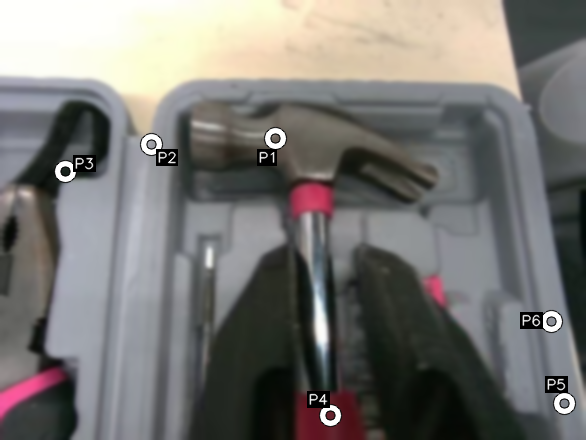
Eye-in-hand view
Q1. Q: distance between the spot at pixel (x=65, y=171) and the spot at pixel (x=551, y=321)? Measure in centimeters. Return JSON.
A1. {"result_cm": 15.4}

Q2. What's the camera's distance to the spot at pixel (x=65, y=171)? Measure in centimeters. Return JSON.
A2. {"result_cm": 11.6}

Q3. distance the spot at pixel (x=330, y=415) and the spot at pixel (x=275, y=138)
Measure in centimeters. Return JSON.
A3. {"result_cm": 7.2}

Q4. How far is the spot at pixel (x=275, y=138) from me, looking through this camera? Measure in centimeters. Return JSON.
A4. {"result_cm": 10.3}

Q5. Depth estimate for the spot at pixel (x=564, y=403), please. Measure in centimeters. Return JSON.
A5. {"result_cm": 9.7}

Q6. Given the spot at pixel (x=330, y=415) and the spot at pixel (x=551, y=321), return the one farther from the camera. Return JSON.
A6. {"result": "spot at pixel (x=551, y=321)"}

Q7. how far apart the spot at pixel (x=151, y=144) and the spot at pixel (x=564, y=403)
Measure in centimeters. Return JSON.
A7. {"result_cm": 13.8}

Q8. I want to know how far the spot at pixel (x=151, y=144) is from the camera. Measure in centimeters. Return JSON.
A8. {"result_cm": 10.9}

